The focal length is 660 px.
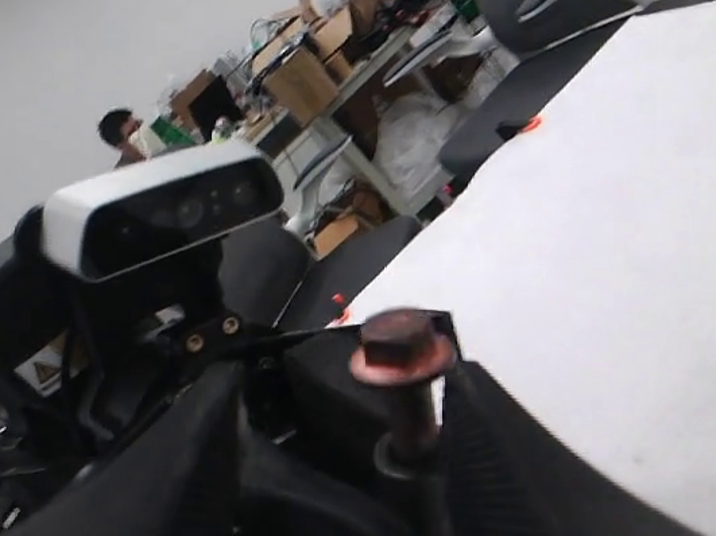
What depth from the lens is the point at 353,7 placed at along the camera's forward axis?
96.82 inches

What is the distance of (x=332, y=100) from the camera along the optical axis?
2.39 metres

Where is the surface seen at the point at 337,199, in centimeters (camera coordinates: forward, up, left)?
(268.9, 27.9, 8.3)

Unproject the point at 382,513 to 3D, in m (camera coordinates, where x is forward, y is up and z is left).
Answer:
(0.129, -0.047, -0.005)

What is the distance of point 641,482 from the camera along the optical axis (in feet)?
1.05

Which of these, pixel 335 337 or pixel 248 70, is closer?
pixel 335 337

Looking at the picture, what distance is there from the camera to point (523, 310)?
0.48 metres

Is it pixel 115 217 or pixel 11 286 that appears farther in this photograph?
pixel 11 286

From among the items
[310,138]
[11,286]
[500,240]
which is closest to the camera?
[11,286]

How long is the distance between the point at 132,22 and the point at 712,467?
142.31 inches

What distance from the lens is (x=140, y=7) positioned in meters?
3.36

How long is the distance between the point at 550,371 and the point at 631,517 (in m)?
0.36

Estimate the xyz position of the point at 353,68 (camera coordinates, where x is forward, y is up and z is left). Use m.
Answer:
(2.446, 0.751, 0.015)

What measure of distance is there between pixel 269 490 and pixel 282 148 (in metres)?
2.99

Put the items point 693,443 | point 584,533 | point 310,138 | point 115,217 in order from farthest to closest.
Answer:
1. point 310,138
2. point 693,443
3. point 115,217
4. point 584,533

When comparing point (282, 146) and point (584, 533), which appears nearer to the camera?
point (584, 533)

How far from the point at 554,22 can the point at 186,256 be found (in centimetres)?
168.4

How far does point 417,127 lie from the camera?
8.760 feet

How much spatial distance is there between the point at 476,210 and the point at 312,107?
1828 millimetres

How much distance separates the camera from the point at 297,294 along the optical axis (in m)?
1.85

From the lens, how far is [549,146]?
65.0cm

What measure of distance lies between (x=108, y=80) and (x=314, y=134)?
145.1cm

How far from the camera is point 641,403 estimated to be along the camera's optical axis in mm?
354
